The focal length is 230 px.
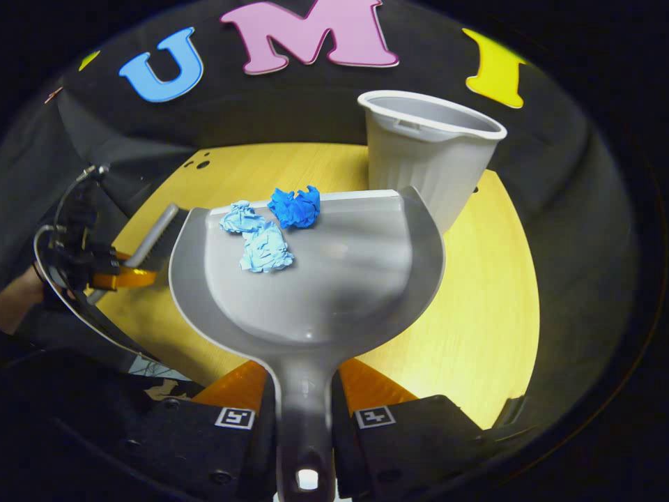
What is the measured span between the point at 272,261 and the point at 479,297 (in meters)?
0.315

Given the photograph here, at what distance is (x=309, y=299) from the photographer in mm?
163

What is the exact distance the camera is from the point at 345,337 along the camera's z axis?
145mm

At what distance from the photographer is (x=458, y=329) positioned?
268 millimetres

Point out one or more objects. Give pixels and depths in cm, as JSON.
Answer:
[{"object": "garbage bin", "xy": [426, 157], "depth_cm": 21.3}, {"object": "dustpan", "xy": [332, 279], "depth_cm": 17.2}]

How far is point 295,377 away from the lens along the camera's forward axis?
10.0 cm

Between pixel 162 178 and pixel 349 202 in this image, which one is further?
pixel 162 178

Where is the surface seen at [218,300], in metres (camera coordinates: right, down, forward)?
(-0.092, 0.046, 0.157)

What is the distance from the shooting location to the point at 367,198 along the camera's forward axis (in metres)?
0.190

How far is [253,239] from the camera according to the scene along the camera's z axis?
0.179m

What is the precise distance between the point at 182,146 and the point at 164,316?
643mm

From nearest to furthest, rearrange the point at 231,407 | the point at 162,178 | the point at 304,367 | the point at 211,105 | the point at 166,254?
1. the point at 231,407
2. the point at 304,367
3. the point at 166,254
4. the point at 211,105
5. the point at 162,178

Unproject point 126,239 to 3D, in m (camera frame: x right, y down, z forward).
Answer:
(-0.540, -0.041, 0.394)

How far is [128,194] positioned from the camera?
1.829 feet

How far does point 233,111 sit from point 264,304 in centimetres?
57.6

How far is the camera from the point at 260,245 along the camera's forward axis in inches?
6.86

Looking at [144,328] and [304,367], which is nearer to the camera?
[304,367]

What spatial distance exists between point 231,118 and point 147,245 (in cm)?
48.0
